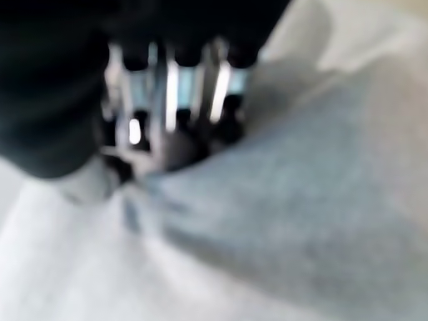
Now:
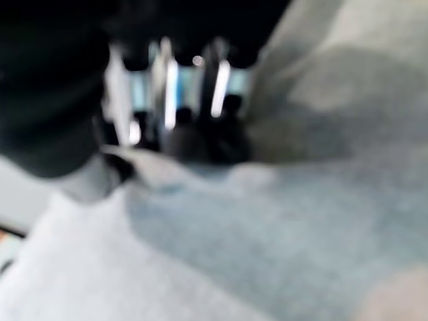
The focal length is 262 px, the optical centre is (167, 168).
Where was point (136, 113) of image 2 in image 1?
moved
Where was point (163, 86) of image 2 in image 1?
moved
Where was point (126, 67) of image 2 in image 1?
on the gripper
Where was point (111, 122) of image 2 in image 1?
moved
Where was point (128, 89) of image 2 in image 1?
moved
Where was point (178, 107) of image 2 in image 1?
moved
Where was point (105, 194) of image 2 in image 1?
on the gripper
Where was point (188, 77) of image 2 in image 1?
moved
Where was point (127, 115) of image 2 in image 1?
moved
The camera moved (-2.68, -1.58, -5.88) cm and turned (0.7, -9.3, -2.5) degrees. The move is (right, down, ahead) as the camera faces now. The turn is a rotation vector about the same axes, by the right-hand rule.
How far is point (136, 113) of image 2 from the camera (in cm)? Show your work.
Match in image 1: it moved, so can't triangulate
Estimated depth ≈ 11.2 cm
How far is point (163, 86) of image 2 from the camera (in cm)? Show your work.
Match in image 1: it moved, so can't triangulate
Estimated depth ≈ 10.8 cm
